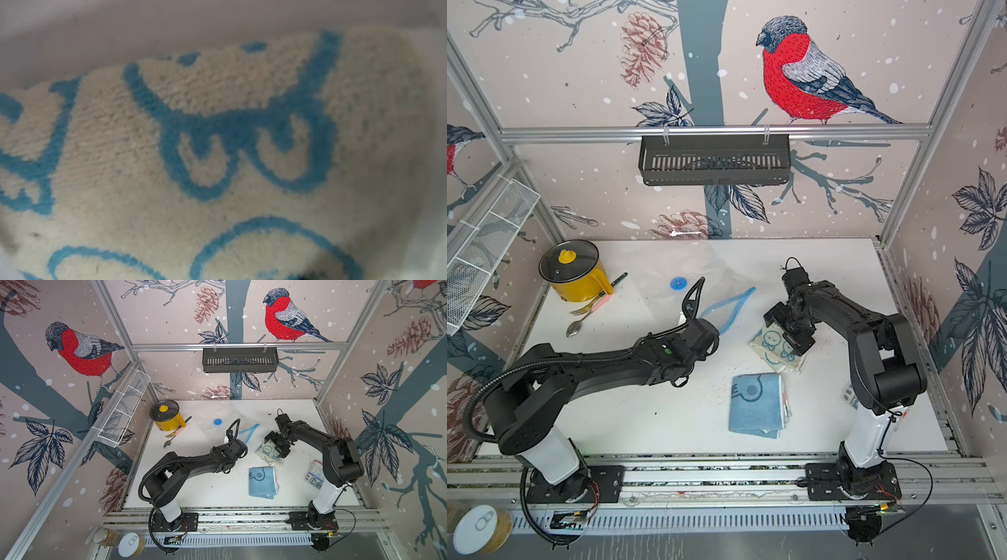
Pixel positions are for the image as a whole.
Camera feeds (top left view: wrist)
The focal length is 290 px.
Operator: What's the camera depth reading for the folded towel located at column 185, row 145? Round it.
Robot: roughly 8 centimeters
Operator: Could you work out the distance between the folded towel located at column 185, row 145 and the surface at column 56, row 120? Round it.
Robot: roughly 4 centimeters
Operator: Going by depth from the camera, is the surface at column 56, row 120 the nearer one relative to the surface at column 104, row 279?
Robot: yes
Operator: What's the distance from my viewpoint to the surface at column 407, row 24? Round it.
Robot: roughly 8 centimeters
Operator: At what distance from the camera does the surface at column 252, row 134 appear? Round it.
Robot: roughly 8 centimeters
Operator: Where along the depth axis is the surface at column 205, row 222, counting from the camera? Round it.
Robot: roughly 9 centimeters
